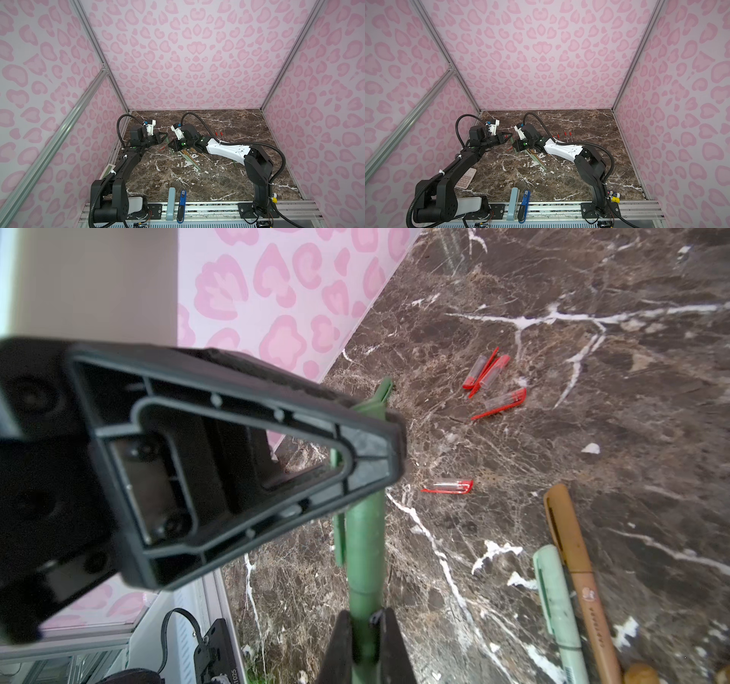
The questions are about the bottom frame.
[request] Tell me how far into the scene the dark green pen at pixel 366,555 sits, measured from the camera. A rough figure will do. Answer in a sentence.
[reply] I'd estimate 0.08 m.
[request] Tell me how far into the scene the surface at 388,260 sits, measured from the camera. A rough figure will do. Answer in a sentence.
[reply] I'd estimate 0.51 m.
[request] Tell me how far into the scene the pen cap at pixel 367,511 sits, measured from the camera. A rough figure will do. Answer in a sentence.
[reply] I'd estimate 0.08 m.
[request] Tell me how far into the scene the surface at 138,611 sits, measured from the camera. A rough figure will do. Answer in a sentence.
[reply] I'd estimate 0.54 m.
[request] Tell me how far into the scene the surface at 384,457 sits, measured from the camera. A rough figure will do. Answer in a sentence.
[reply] I'd estimate 0.07 m.
